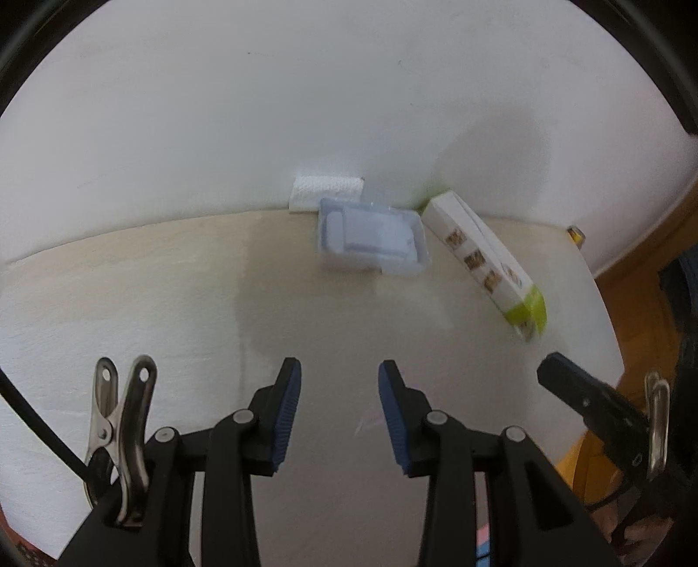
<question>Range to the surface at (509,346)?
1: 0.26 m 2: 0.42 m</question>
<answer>1</answer>
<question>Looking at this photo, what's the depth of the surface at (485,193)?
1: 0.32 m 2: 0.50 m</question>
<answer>1</answer>
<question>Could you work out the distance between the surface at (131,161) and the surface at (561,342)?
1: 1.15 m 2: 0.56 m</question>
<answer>2</answer>
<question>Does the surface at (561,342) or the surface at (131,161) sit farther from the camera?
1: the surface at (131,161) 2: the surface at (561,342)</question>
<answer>2</answer>
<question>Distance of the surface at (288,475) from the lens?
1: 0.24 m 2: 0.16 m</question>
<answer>2</answer>
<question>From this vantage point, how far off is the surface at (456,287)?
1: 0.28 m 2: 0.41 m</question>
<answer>1</answer>
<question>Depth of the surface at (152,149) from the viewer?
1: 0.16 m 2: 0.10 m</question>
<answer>1</answer>
